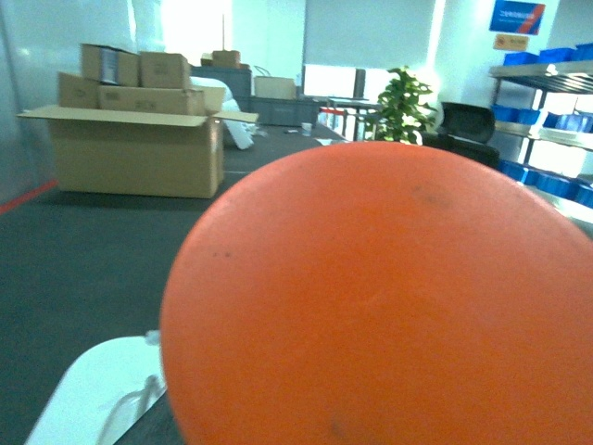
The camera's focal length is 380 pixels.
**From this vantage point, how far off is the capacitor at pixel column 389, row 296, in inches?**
2.4 inches

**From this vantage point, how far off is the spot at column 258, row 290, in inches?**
2.5 inches

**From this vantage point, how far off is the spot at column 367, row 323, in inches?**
2.4 inches

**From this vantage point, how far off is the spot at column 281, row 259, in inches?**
2.6 inches

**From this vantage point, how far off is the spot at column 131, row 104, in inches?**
41.9 inches

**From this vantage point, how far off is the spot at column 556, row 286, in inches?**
2.5 inches

